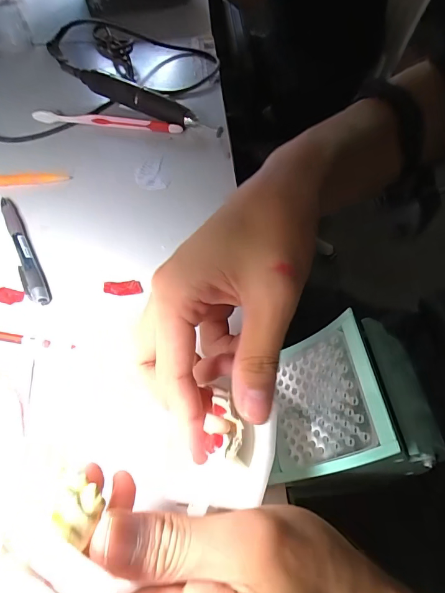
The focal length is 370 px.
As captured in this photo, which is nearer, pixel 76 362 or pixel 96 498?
pixel 96 498

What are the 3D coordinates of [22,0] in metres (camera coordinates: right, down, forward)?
(-0.370, -0.546, 0.697)

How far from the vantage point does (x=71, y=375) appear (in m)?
0.260

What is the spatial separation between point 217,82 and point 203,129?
11.4 centimetres

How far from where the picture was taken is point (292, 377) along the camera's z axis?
22.5cm

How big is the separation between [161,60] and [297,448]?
1.778 feet

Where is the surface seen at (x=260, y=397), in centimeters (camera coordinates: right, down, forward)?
(1.7, 4.7, 17.3)

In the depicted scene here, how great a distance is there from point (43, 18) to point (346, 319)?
0.890 metres

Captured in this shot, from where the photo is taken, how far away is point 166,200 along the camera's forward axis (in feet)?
1.197

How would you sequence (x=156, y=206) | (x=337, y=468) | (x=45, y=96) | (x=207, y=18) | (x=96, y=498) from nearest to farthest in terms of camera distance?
(x=96, y=498) → (x=337, y=468) → (x=156, y=206) → (x=45, y=96) → (x=207, y=18)

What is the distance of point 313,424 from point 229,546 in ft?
0.289

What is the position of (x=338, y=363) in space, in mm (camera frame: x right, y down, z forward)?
(63, 36, 204)

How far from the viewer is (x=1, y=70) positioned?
0.578 meters

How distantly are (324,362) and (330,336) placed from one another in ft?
0.049

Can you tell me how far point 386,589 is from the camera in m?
0.152

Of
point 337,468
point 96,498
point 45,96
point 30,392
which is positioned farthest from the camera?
point 45,96

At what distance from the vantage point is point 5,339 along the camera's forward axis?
270 millimetres

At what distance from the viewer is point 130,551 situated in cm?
12.3

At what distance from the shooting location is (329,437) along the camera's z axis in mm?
194

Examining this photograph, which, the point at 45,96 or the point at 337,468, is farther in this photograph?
the point at 45,96

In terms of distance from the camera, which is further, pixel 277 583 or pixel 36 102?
pixel 36 102

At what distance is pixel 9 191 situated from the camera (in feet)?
1.200

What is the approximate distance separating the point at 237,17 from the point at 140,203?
27.60 inches
